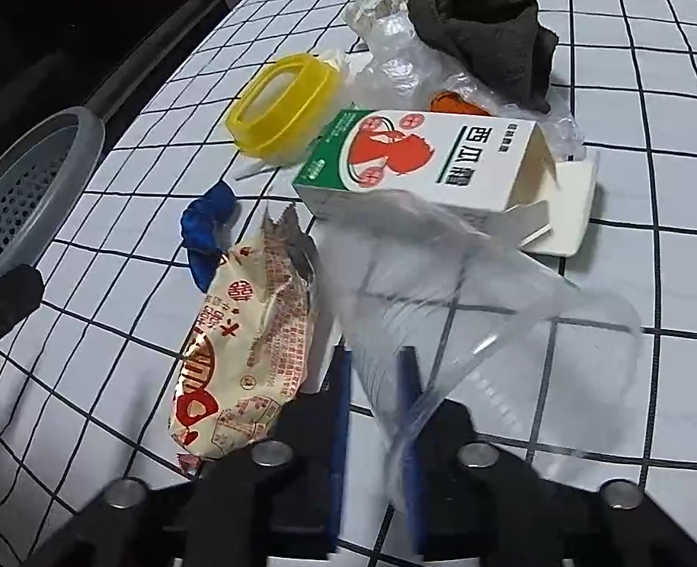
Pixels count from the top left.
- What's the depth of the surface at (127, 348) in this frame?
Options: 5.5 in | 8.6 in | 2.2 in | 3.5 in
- 8.6 in
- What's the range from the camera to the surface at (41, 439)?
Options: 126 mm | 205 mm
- 205 mm
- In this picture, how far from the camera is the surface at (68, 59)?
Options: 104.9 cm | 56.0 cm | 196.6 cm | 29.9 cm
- 56.0 cm
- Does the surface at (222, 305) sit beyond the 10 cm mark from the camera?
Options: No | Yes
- Yes
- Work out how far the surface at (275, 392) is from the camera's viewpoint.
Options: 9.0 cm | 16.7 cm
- 16.7 cm
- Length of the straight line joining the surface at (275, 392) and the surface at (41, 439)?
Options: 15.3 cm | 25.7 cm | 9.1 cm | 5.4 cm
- 15.3 cm
